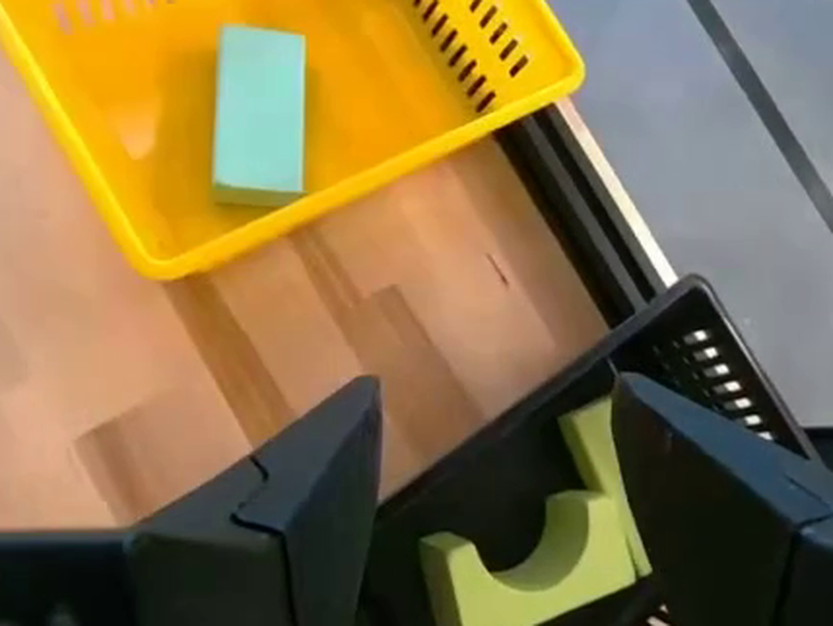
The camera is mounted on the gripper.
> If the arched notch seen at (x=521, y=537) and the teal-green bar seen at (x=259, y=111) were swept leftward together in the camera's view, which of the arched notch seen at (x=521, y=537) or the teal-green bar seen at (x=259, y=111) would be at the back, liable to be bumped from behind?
the arched notch
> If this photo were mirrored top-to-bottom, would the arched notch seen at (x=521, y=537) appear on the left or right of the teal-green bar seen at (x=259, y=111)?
right
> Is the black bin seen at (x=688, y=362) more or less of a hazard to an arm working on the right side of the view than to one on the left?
more
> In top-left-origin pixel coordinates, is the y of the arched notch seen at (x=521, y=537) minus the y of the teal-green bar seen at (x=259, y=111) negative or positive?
positive
